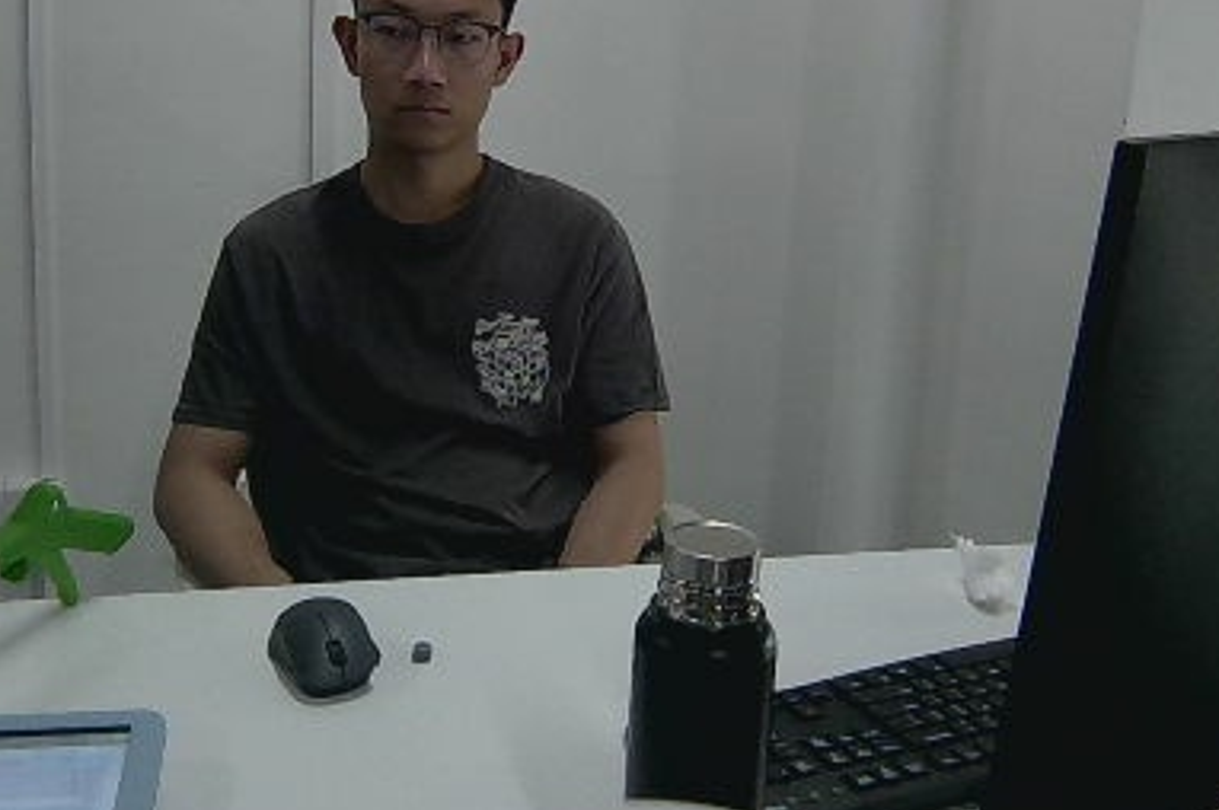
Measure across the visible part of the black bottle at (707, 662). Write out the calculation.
Physical size: about 6.6 cm
Edge pixels: (636, 656), (773, 669)
Apparent size = sqrt((773 - 636)^2 + (669 - 656)^2) = 138 px
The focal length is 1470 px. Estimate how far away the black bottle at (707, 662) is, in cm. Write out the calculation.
Distance from the camera = focal length * physical size / apparent size = 1470 * 6.6 / 138 = 70.3 cm
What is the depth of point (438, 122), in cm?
151.3
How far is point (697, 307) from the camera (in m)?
2.538
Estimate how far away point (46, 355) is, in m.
2.294
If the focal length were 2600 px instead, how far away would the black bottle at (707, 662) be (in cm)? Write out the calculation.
Distance from the camera = focal length * physical size / apparent size = 2600 * 6.6 / 138 = 124.3 cm
